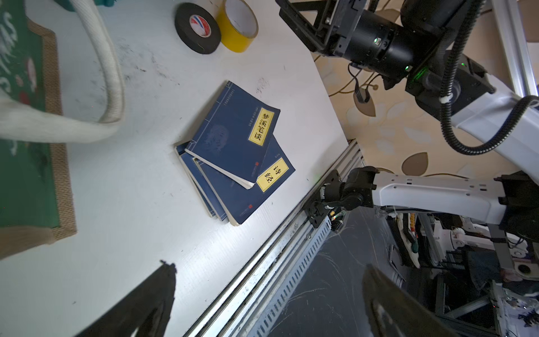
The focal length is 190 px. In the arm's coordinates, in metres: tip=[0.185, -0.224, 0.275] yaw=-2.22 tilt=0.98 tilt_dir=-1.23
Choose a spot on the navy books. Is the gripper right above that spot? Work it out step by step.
Navy books: pixel (233, 152)
Where the gripper would land: (162, 244)
Gap right in the image ≈ 0.082 m
Gap up in the image ≈ 0.145 m
Image right, in the arm's axes = (cos(yaw), sin(yaw)) = (cos(-2.22), sin(-2.22)) = (-0.605, -0.797)
Image up, in the arm's axes = (-sin(yaw), cos(yaw)) = (0.797, -0.605)
Move = gap right · image right + gap up · image up = 0.082 · (-0.605, -0.797) + 0.145 · (0.797, -0.605) = (0.066, -0.153) m
New position = tip + move = (0.185, -0.224) + (0.066, -0.153) = (0.251, -0.377) m
Distance to move = √(0.066² + (-0.153)²) = 0.167 m
Lined up (within 0.02 m)? 0.167 ≥ 0.02, so no
